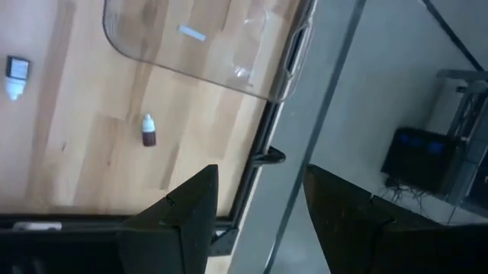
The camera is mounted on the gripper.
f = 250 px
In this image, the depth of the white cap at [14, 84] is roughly 27.6 cm.
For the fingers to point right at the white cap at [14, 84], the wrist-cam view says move up.
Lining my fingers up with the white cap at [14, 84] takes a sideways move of 26.9 cm to the left.
